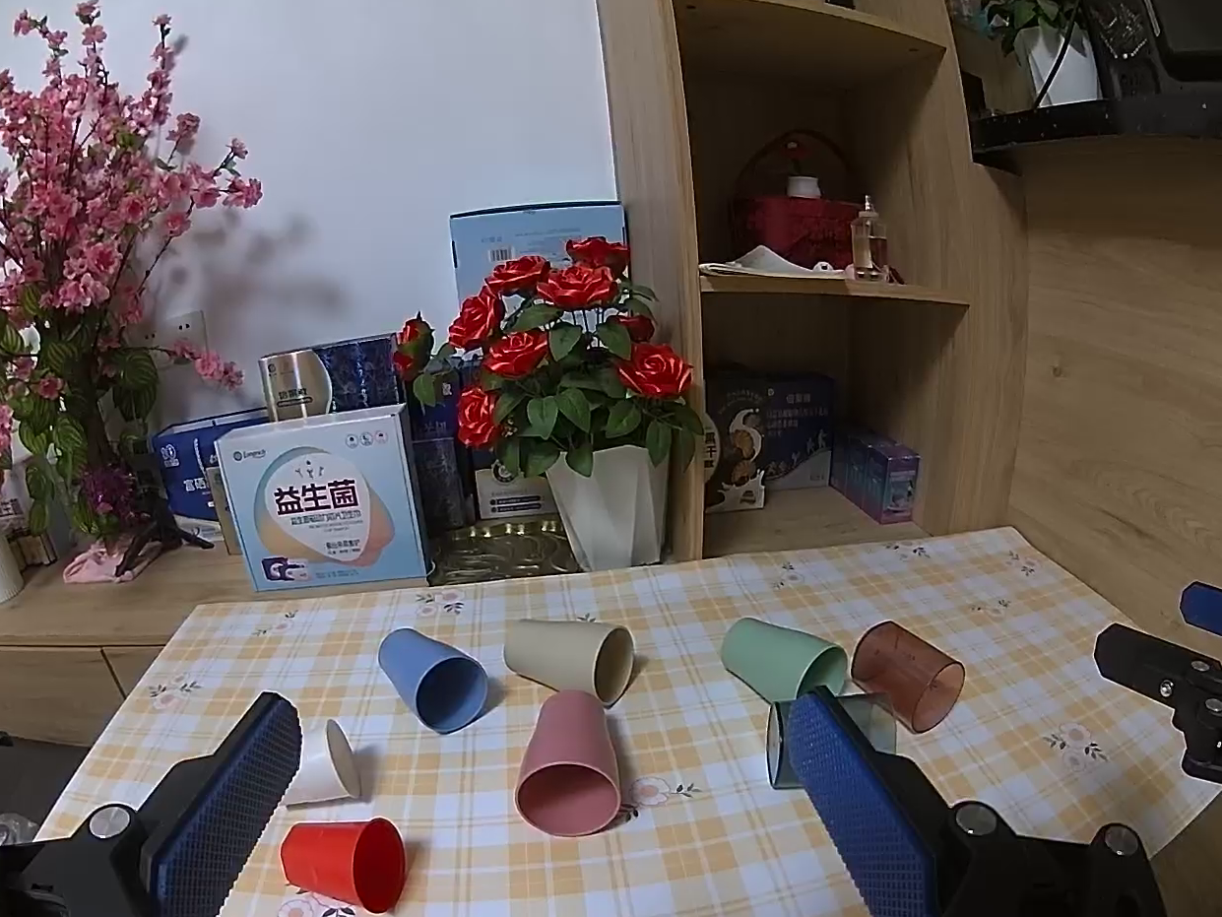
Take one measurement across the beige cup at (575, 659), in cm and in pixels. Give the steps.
Physical size ≈ 11.9 cm
Opposite edges: (505, 648), (632, 668)
Size in the image = √((632 − 505)² + (668 − 648)²) = 129 px
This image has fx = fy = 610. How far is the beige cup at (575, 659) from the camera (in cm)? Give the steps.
Distance = focal length × physical size ÷ size in the image = 610 × 11.9 ÷ 129 = 56.3 cm
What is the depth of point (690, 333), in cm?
64.5
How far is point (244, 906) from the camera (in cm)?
32.4
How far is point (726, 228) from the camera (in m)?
0.887
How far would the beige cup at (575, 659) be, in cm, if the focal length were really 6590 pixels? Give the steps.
Distance = focal length × physical size ÷ size in the image = 6590 × 11.9 ÷ 129 = 607.9 cm
